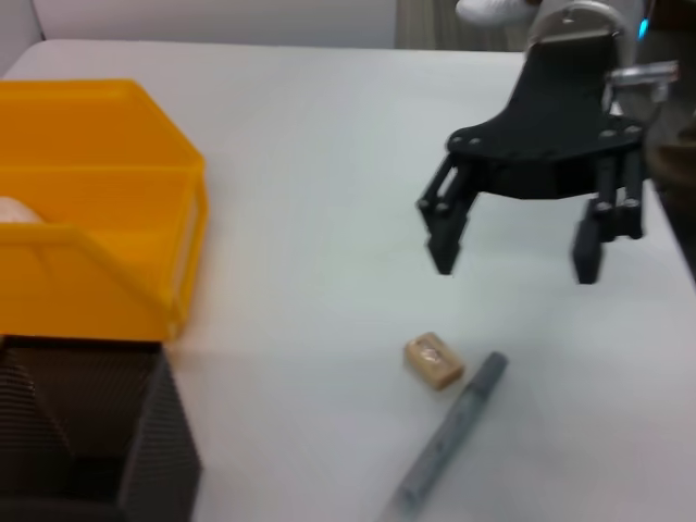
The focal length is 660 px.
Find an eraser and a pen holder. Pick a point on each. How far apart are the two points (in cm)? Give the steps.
Eraser: pixel (434, 362), depth ≈ 40.1 cm
Pen holder: pixel (88, 436), depth ≈ 34.7 cm
Gap in the image plane ≈ 19.0 cm
Depth gap = 40.1 − 34.7 = 5.4 cm
Distance = √(gap in the image plane² + depth gap²) = √(19.0² + 5.4²) = 19.8 cm
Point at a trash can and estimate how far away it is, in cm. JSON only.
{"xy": [99, 218], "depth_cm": 48.6}
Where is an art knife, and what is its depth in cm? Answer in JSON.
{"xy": [446, 436], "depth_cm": 36.5}
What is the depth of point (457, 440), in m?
0.368
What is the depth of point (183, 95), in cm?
64.7
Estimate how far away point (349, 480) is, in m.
0.359
